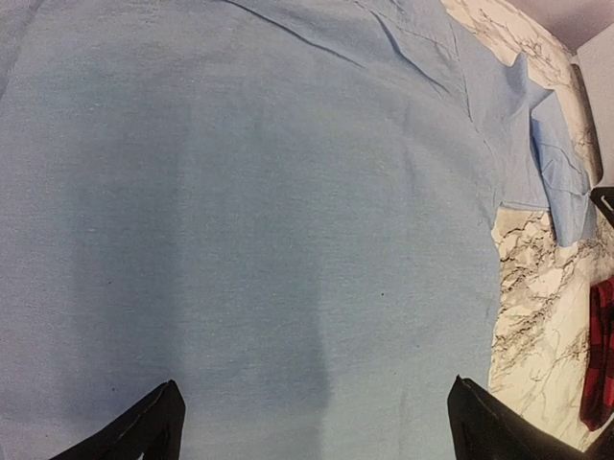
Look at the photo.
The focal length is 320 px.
closer to camera (point 221,149 vs point 552,125): point 221,149
distance point 514,90 to point 249,295 (inches): 13.7
farther one between point 287,115 and point 514,90: point 514,90
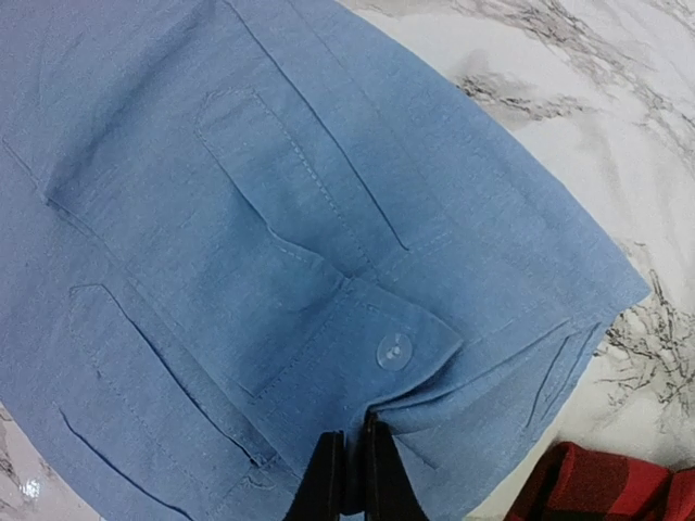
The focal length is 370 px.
distance point 194,88 to point 176,66 (inches): 0.7
farther one between point 615,92 and point 383,318: point 615,92
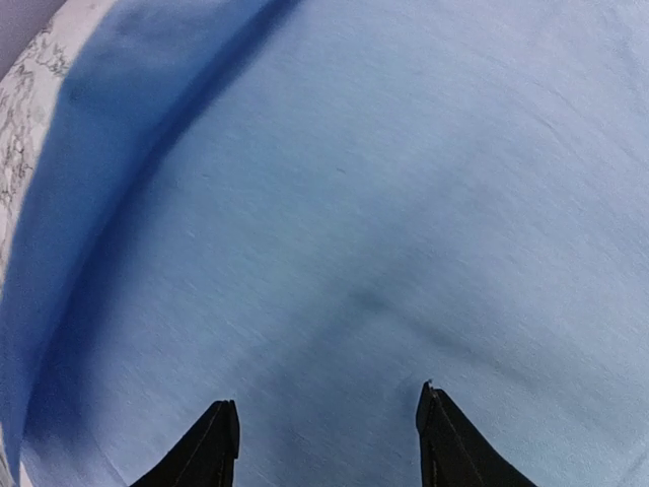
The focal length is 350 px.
distance point 125,430 to point 207,262 (inches): 3.7
farther one between point 296,440 and point 127,272: point 127,272
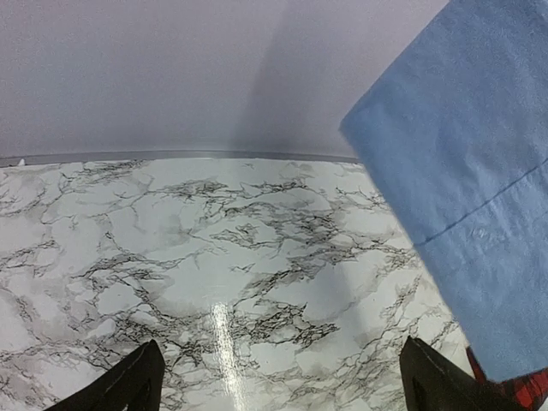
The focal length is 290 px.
distance point 59,311 to point 207,158 (inches): 13.4
farther one between point 356,368 and point 207,158: point 207,158
